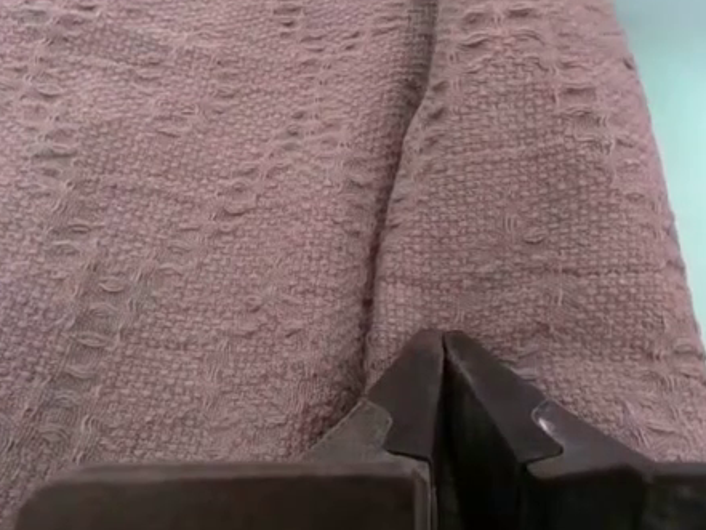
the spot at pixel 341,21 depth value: 6.6 inches.
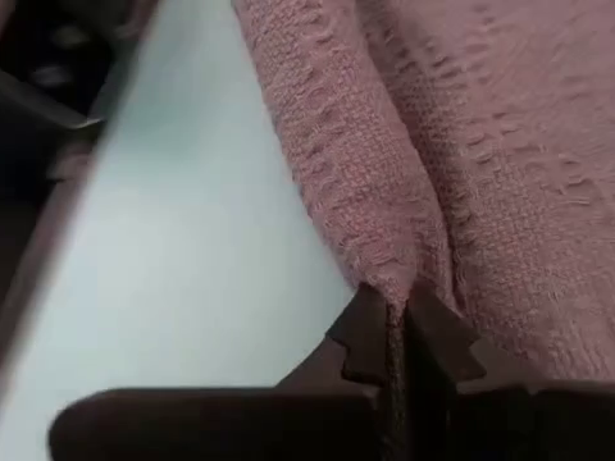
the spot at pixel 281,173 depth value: 5.3 inches.
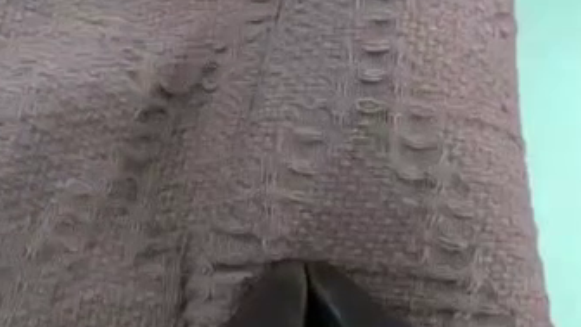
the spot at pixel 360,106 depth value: 4.5 inches.
